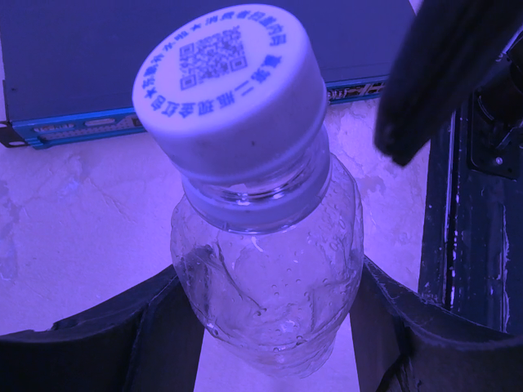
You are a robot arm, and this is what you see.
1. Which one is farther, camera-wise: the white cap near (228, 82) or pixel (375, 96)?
Pixel (375, 96)
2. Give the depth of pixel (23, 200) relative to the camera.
333mm
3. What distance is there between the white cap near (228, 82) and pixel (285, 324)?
69mm
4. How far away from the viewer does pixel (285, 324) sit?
96mm
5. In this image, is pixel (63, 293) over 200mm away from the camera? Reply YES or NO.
YES
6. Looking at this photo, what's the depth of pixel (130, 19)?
360mm
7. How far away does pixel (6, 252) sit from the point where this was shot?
317mm
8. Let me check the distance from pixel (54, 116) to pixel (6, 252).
121mm
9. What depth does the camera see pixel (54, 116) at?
317mm
